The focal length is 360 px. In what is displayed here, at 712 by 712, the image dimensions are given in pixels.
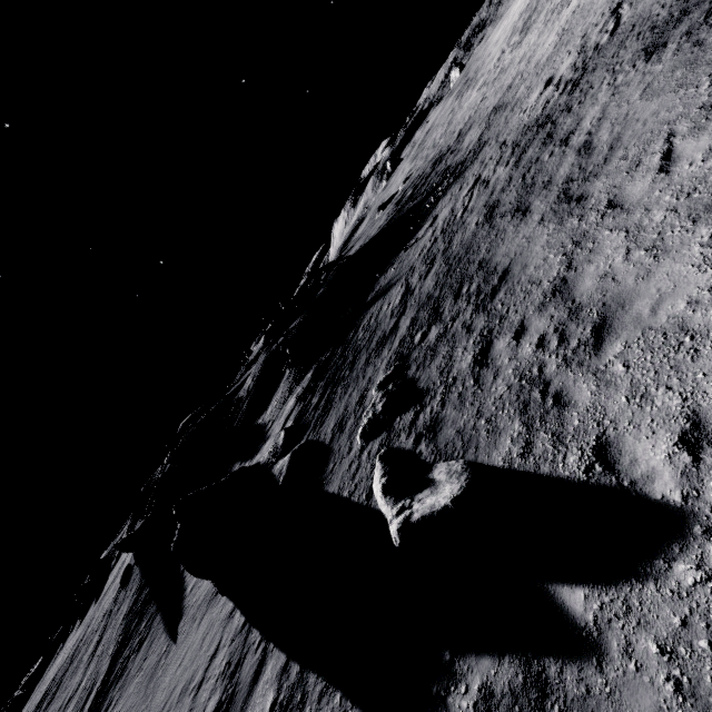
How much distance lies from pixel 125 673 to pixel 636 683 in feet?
84.2

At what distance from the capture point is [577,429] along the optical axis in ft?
17.9

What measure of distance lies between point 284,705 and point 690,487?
27.9 ft

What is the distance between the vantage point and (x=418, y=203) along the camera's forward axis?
27.3 m

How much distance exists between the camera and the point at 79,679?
29.6 metres

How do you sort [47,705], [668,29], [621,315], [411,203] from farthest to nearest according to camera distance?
[47,705] > [411,203] > [668,29] > [621,315]

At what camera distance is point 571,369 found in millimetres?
6207

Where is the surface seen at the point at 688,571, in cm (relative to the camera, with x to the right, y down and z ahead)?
(331, 215, 355)

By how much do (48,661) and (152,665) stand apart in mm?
99645

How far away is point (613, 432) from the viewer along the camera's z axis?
4973 millimetres

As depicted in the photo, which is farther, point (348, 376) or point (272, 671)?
point (348, 376)

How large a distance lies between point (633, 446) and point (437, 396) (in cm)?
484

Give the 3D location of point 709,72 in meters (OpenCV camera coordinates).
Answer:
(7.28, -5.83, 7.34)

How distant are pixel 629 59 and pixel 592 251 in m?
8.45

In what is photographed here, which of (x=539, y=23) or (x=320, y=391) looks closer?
(x=320, y=391)

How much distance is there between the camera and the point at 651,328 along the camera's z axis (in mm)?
5328

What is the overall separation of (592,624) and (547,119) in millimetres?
16631

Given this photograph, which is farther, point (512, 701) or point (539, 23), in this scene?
point (539, 23)

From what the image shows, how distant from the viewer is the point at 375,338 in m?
16.6

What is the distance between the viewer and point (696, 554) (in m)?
3.57

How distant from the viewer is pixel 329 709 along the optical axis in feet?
20.8

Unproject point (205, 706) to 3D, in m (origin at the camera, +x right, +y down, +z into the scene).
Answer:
(-4.27, 9.94, 10.09)

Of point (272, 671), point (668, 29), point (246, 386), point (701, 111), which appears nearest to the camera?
point (701, 111)
